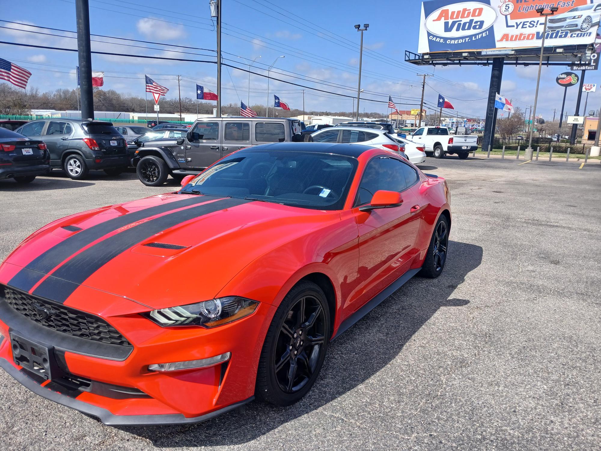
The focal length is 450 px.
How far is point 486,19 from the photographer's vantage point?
39125 mm

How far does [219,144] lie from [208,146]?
1.04ft

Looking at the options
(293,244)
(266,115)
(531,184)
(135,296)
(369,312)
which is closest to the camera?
(135,296)

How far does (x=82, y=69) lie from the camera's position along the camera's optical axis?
1805cm

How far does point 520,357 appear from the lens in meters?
3.43

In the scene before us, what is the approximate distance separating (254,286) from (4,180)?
13132mm

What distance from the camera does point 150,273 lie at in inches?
90.8

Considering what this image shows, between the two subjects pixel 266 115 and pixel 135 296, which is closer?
pixel 135 296

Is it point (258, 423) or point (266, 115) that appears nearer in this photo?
point (258, 423)

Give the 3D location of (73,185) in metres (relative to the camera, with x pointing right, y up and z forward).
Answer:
(-6.06, 1.06, 11.95)

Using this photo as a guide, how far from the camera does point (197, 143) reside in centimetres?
1194

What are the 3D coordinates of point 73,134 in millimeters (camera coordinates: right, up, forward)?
(-6563, 2619, 12922)

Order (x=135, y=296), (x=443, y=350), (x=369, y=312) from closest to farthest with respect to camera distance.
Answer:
(x=135, y=296)
(x=443, y=350)
(x=369, y=312)

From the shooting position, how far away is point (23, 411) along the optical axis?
102 inches

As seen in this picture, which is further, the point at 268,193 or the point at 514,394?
the point at 268,193

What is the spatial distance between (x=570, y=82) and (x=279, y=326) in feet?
202

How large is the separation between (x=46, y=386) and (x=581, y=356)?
12.1 ft

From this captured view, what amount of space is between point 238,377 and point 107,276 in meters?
0.86

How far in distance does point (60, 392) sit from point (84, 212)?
1.68 meters

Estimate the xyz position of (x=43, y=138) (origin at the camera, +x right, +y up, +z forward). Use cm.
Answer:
(-761, 258, 1323)

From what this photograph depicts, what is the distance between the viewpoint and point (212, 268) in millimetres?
2342

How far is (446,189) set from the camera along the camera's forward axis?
5605mm

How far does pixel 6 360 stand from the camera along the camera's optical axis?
252cm
